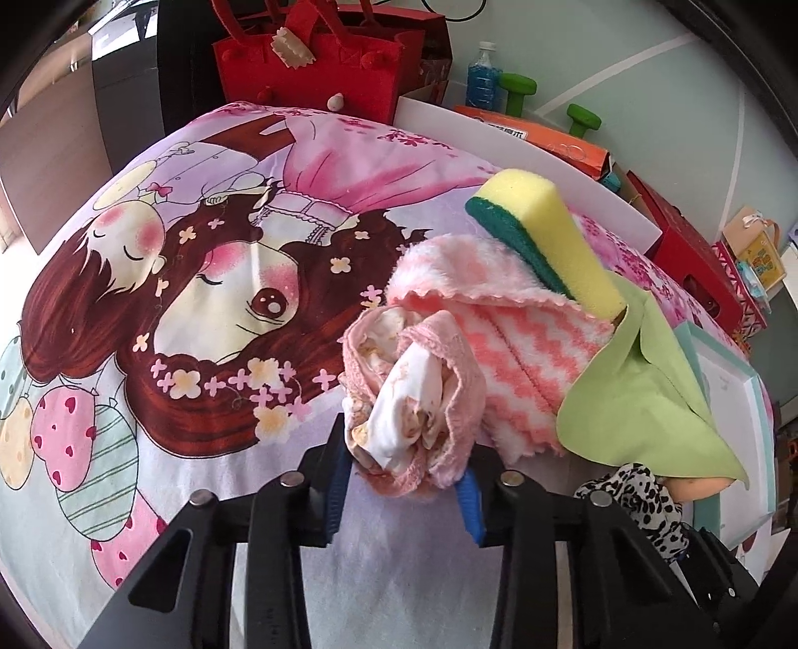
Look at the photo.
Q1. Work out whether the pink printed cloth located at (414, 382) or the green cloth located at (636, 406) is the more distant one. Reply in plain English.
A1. Between the pink printed cloth located at (414, 382) and the green cloth located at (636, 406), the more distant from the lens is the green cloth.

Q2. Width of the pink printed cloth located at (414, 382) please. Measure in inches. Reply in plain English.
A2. To grasp the pink printed cloth located at (414, 382), the gripper must open about 1.8 in.

